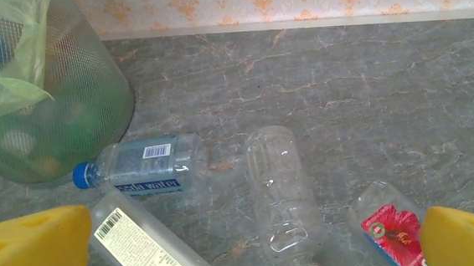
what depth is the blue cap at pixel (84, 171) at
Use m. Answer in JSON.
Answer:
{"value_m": 0.393}
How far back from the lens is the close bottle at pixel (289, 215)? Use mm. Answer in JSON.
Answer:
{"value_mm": 295}
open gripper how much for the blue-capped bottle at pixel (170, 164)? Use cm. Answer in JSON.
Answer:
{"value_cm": 6.3}
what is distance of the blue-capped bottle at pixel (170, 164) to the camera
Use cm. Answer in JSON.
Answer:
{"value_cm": 35.6}
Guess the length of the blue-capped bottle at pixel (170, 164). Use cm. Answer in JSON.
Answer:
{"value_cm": 16.3}
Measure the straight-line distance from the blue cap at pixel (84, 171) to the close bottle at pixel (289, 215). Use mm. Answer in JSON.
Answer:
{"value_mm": 258}
